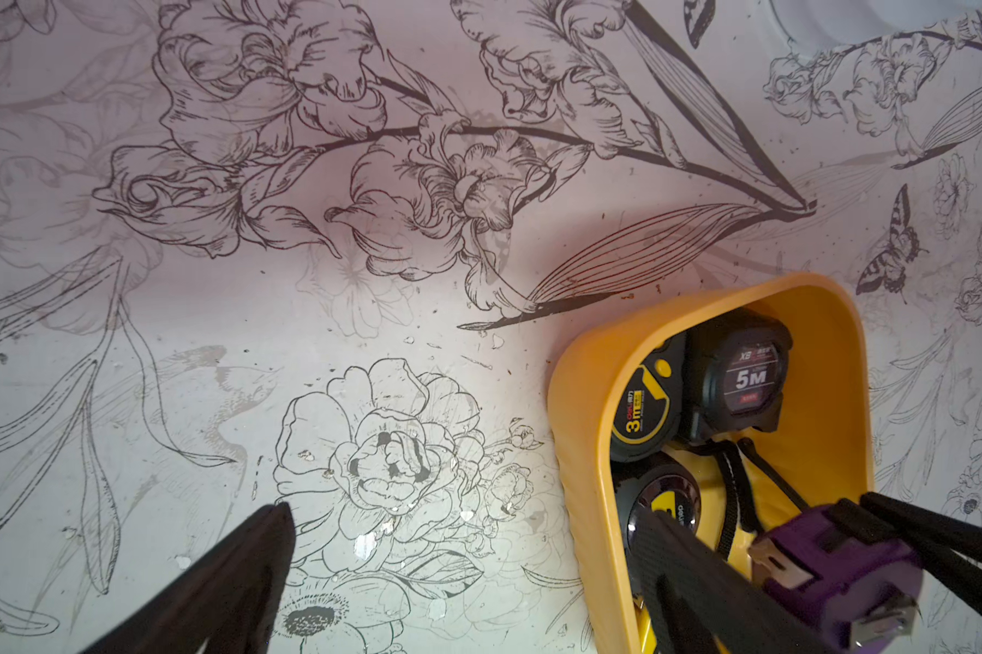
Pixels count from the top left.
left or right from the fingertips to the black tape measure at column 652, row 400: right
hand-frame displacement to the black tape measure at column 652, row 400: 94 millimetres to the right, then 31 millimetres down, then 88 millimetres forward
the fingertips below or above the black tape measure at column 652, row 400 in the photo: below
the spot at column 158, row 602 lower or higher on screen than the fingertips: lower
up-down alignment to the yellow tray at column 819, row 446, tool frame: 69 millimetres down
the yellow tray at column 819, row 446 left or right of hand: right
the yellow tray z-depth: 213 millimetres
